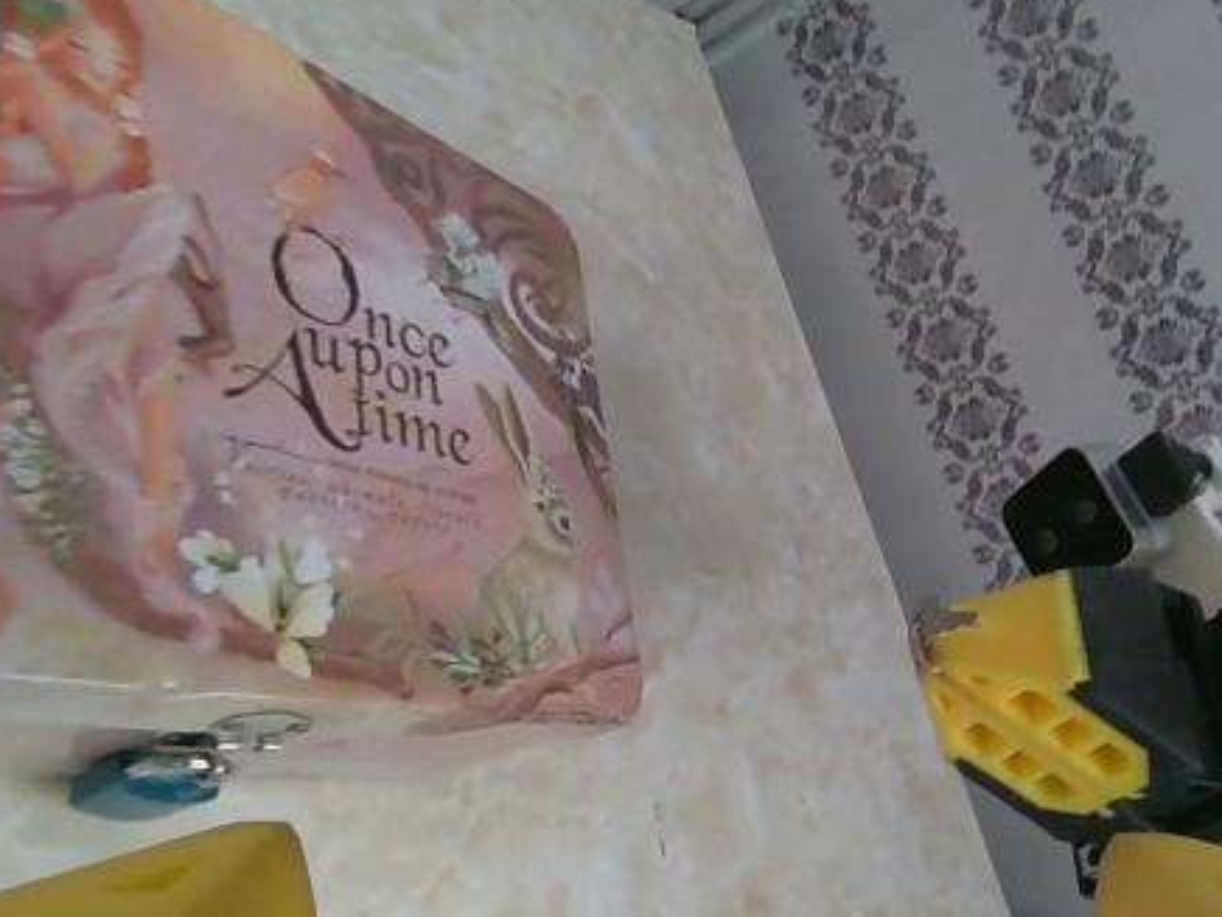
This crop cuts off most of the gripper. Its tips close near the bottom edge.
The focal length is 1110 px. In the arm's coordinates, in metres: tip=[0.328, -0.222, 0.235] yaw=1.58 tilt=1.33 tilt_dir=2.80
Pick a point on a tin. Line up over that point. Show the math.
Tin: pixel (183, 363)
Where the gripper would land: left of the picture
Error right in the picture ~ -0.008 m (measured parallel to the ground, though from here the point appears right of the landing spot)
Error up in the picture ~ 0.134 m
Picture right, in the arm's axes = (cos(yaw), sin(yaw)) = (cos(1.58), sin(1.58)) = (-0.009, 1.000)
Picture up, in the arm's axes = (-sin(yaw), cos(yaw)) = (-1.000, -0.009)
Move = error right * picture right + error up * picture up = -0.008 * (-0.009, 1.000) + 0.134 * (-1.000, -0.009) = (-0.134, -0.009) m
New position = tip + move = (0.328, -0.222) + (-0.134, -0.009) = (0.194, -0.231) m
Distance to move = sqrt((-0.134)**2 + (-0.009)**2) = 0.134 m
Lined up to begin with (within 0.02 m)? 0.134 >= 0.02, so no
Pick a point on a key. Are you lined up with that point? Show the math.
Key: pixel (929, 623)
Where the gripper would land: left of the picture
Error right in the picture ~ 0.152 m
Error up in the picture ~ 0.119 m
Picture right, in the arm's axes = (cos(yaw), sin(yaw)) = (cos(1.58), sin(1.58)) = (-0.009, 1.000)
Picture up, in the arm's axes = (-sin(yaw), cos(yaw)) = (-1.000, -0.009)
Move = error right * picture right + error up * picture up = 0.152 * (-0.009, 1.000) + 0.119 * (-1.000, -0.009) = (-0.120, 0.151) m
New position = tip + move = (0.328, -0.222) + (-0.120, 0.151) = (0.208, -0.071) m
Distance to move = sqrt((-0.120)**2 + 0.151**2) = 0.193 m
Lined up (within 0.02 m)? 0.193 >= 0.02, so no
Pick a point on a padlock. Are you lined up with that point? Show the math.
Padlock: pixel (147, 778)
Where the gripper would land: left of the picture
Error right in the picture ~ 0.036 m
Error up in the picture ~ 0.069 m
Picture right, in the arm's axes = (cos(yaw), sin(yaw)) = (cos(1.58), sin(1.58)) = (-0.009, 1.000)
Picture up, in the arm's axes = (-sin(yaw), cos(yaw)) = (-1.000, -0.009)
Move = error right * picture right + error up * picture up = 0.036 * (-0.009, 1.000) + 0.069 * (-1.000, -0.009) = (-0.069, 0.035) m
New position = tip + move = (0.328, -0.222) + (-0.069, 0.035) = (0.259, -0.187) m
Distance to move = sqrt((-0.069)**2 + 0.035**2) = 0.077 m
Lined up (within 0.02 m)? 0.077 >= 0.02, so no
